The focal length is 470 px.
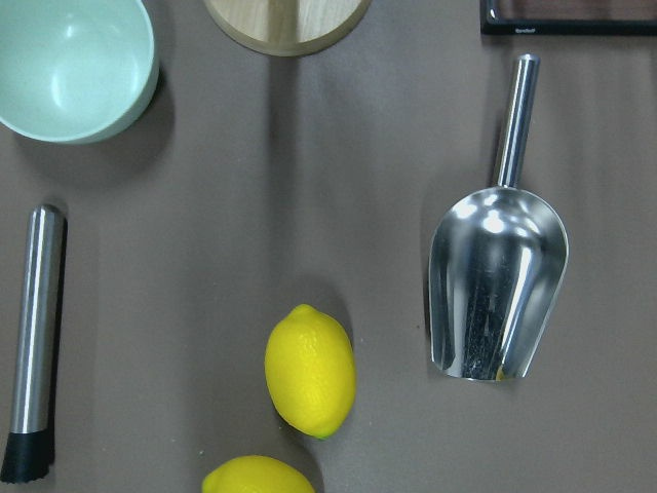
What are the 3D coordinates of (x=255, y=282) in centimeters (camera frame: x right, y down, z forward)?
(-6.0, 3.1, 38.0)

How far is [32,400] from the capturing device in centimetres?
35.6

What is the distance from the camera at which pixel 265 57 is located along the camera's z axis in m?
0.395

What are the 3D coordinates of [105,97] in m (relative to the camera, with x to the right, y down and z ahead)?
(-0.184, -0.121, 0.389)

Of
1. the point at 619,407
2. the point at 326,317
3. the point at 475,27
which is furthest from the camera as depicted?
the point at 475,27

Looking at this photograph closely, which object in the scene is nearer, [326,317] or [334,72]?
[326,317]

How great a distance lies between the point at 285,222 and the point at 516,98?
0.638 feet

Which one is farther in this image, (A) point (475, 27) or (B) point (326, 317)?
(A) point (475, 27)

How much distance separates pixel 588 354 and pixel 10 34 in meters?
0.509

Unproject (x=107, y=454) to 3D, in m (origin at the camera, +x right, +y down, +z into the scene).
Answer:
(-0.175, 0.165, 0.373)

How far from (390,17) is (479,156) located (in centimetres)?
13.7

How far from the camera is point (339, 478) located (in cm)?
36.7

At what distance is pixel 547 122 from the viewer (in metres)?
0.384

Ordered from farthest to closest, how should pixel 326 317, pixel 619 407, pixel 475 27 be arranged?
pixel 475 27, pixel 619 407, pixel 326 317

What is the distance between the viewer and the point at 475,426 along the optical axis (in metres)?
0.367

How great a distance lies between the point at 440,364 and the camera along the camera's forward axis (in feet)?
1.188

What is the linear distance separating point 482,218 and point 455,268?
4.1cm

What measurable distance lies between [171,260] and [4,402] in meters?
0.174

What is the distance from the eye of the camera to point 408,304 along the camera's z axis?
37.6cm

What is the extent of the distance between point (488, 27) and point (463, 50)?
0.083 feet

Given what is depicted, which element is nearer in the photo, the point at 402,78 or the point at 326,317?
the point at 326,317

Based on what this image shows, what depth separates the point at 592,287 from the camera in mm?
373

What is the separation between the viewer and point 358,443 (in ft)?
1.210
